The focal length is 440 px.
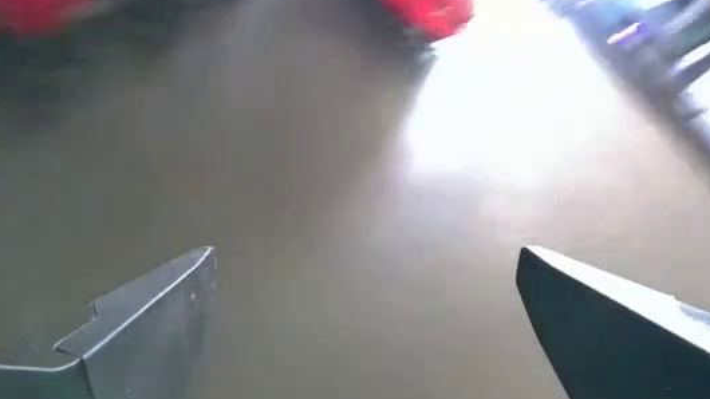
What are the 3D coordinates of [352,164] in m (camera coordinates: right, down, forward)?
(-0.001, -0.019, 0.230)

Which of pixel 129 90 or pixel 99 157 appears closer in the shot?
pixel 99 157

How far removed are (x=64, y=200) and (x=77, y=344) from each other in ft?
0.391

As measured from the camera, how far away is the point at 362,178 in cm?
22.5

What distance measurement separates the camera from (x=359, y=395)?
15.5cm

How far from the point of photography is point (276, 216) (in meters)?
0.189

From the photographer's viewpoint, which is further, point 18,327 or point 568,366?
point 18,327

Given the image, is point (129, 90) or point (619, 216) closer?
point (129, 90)

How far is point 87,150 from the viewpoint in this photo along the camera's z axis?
0.565 feet

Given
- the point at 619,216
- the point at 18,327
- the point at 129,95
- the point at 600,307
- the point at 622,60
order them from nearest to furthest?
1. the point at 600,307
2. the point at 18,327
3. the point at 129,95
4. the point at 619,216
5. the point at 622,60

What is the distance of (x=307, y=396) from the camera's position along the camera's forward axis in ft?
0.485

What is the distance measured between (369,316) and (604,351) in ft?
0.349

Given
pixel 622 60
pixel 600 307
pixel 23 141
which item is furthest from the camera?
pixel 622 60

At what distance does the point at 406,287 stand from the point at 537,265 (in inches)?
3.83

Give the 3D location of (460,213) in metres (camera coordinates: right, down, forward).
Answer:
(0.057, 0.008, 0.239)

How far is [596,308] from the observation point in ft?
0.270

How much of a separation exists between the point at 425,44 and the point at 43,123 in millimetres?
277

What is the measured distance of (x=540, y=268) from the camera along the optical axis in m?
0.100

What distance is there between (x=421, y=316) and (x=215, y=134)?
12.5 cm

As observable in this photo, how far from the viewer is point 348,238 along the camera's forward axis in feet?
0.649

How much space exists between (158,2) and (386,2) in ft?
0.630

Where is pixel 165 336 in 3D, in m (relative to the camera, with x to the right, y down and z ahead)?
(-0.035, 0.026, 0.080)

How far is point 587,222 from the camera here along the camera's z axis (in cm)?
28.3
